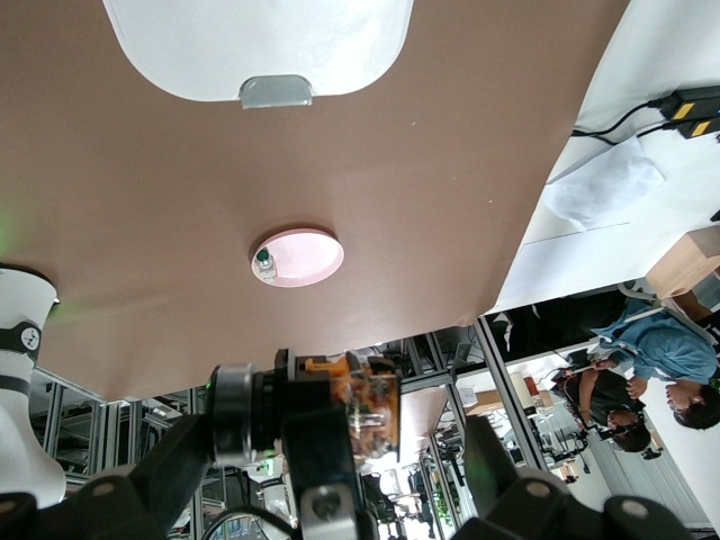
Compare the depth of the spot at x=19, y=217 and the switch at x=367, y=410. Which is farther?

Between the spot at x=19, y=217 and the switch at x=367, y=410, the one lying at greater depth is the spot at x=19, y=217.

